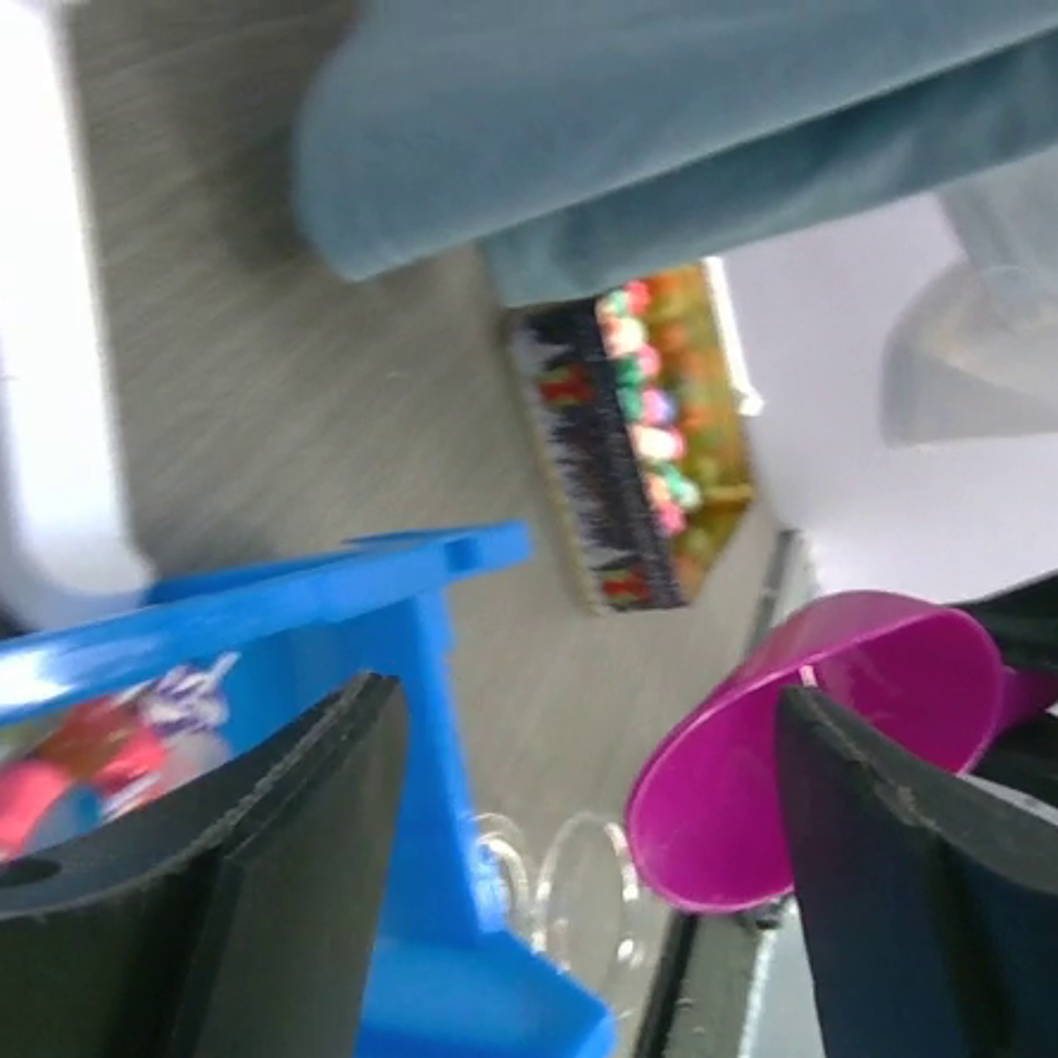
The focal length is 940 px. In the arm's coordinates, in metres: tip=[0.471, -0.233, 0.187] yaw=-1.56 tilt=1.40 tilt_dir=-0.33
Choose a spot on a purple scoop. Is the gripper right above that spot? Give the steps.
Purple scoop: pixel (918, 666)
Where the gripper would land: (37, 747)
Gap right in the picture ≈ 0.106 m
Gap up in the picture ≈ 0.021 m
Picture right, in the arm's axes = (cos(yaw), sin(yaw)) = (cos(-1.56), sin(-1.56)) = (0.011, -1.000)
Picture up, in the arm's axes = (-sin(yaw), cos(yaw)) = (1.000, 0.011)
Move = gap right × picture right + gap up × picture up = 0.106 × (0.011, -1.000) + 0.021 × (1.000, 0.011) = (0.022, -0.106) m
Goal = tip + move = (0.471, -0.233) + (0.022, -0.106) = (0.493, -0.339) m
Distance to move = √(0.022² + (-0.106)²) = 0.108 m
Lined up (within 0.02 m)? 0.108 ≥ 0.02, so no
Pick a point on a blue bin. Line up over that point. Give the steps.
Blue bin: pixel (479, 1044)
Where the gripper would land: (37, 747)
Gap right in the picture ≈ 0.105 m
Gap up in the picture ≈ -0.072 m
Picture right, in the arm's axes = (cos(yaw), sin(yaw)) = (cos(-1.56), sin(-1.56)) = (0.011, -1.000)
Picture up, in the arm's axes = (-sin(yaw), cos(yaw)) = (1.000, 0.011)
Move = gap right × picture right + gap up × picture up = 0.105 × (0.011, -1.000) + (-0.072) × (1.000, 0.011) = (-0.071, -0.106) m
Goal = tip + move = (0.471, -0.233) + (-0.071, -0.106) = (0.400, -0.339) m
Distance to move = √((-0.071)² + (-0.106)²) = 0.128 m
Lined up before moving (within 0.02 m)? 0.128 ≥ 0.02, so no
